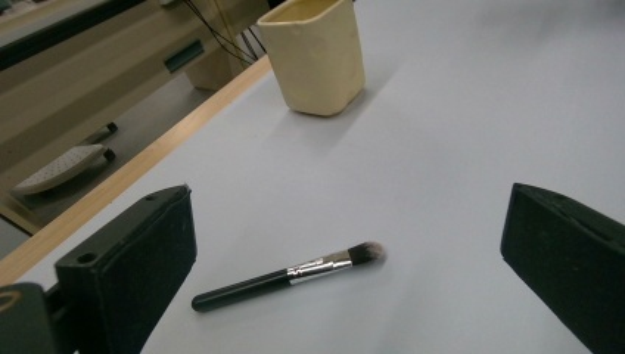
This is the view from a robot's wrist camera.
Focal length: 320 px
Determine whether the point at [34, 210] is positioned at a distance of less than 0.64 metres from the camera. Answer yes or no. No
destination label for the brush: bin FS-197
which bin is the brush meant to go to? bin FS-197
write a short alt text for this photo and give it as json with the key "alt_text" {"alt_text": "a small brush lying on a white tabletop between two dark gripper jaws, with a container behind it"}
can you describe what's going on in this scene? a makeup brush is lying on a white tabletop, with a pair of gripper jaws on either side of the view. a container stands further back near the wooden edge of the table. beyond the edge you can see some furniture, a few cables and part of the floor.
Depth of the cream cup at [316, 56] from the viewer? 0.310 metres
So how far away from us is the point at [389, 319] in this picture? 0.194 metres
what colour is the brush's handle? the brush's handle is black.
